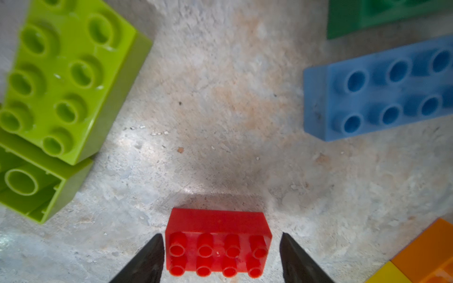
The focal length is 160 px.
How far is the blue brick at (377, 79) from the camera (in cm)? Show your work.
True size ~ 3.1 cm
Opposite edges: (372, 54), (389, 127)
Size in pixels = sqrt((389 - 372)**2 + (127 - 54)**2) = 75 px
Distance = focal length * true size / size in pixels = 160 * 3.1 / 75 = 6.6 cm
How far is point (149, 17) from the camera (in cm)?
7.4
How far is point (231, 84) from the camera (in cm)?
8.5
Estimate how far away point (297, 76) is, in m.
0.085
